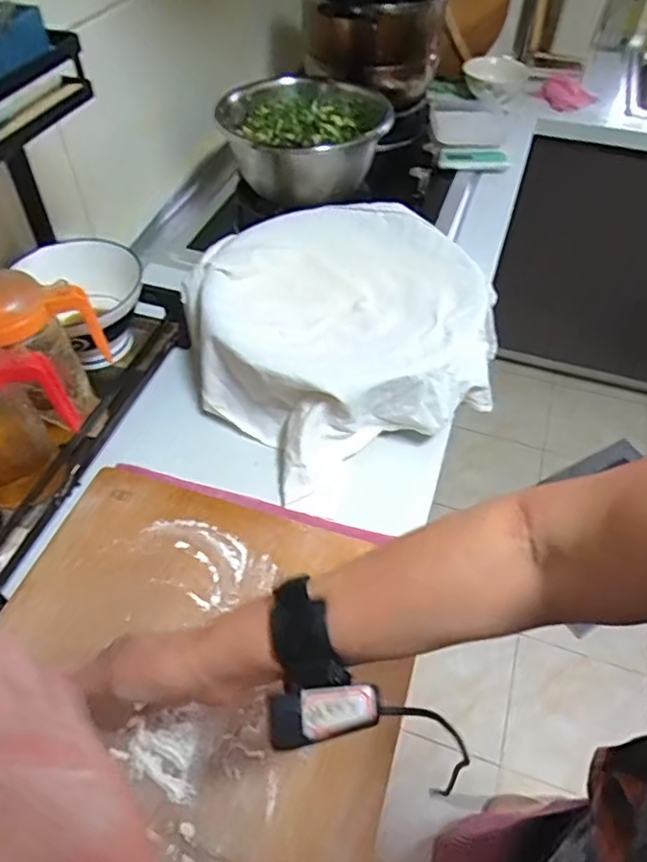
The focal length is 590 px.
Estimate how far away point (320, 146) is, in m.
0.87
